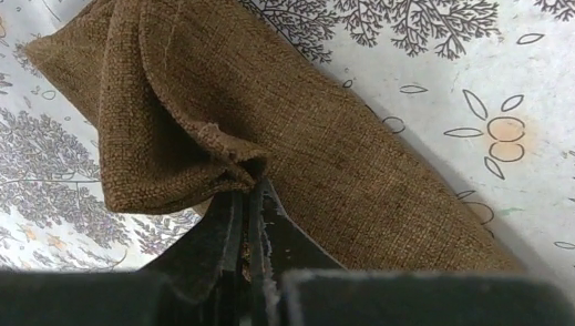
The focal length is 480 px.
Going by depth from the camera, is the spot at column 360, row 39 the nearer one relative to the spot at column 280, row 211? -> Nope.
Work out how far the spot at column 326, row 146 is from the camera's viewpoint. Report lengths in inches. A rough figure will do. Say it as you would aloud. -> Six inches.
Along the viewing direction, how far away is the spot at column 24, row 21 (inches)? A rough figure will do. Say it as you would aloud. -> Seven inches.
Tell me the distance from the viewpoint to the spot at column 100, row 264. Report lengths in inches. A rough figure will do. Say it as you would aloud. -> Thirteen inches.
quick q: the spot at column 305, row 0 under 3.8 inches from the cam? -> Nope.
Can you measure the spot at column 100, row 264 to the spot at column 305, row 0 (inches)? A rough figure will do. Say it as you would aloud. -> Ten inches.
